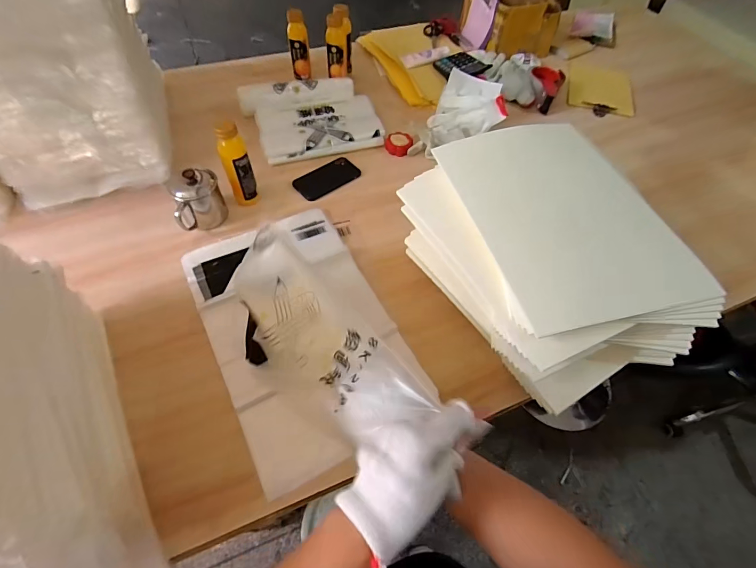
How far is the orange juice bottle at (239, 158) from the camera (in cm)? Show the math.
Edge pixels: (223, 122), (250, 205)
Actual span parallel to the image plane ≈ 17.1 cm
Span in the image = √((250 − 223)² + (205 − 122)²) = 87 px
Focal length ≈ 380 px
Distance from the camera = focal length × actual span ÷ span in the image = 380 × 17.1 ÷ 87 = 74.7 cm
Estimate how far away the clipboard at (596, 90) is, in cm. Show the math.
Edge pixels: (567, 83), (633, 96)
Actual span parallel to the image plane ≈ 20.1 cm
Span in the image = √((633 − 567)² + (96 − 83)²) = 67 px
Distance from the camera = focal length × actual span ÷ span in the image = 380 × 20.1 ÷ 67 = 114.0 cm
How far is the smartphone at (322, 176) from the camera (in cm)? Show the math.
Edge pixels: (299, 193), (356, 165)
Actual span parallel to the image plane ≈ 14.5 cm
Span in the image = √((356 − 299)² + (193 − 165)²) = 64 px
Distance from the camera = focal length × actual span ÷ span in the image = 380 × 14.5 ÷ 64 = 86.1 cm
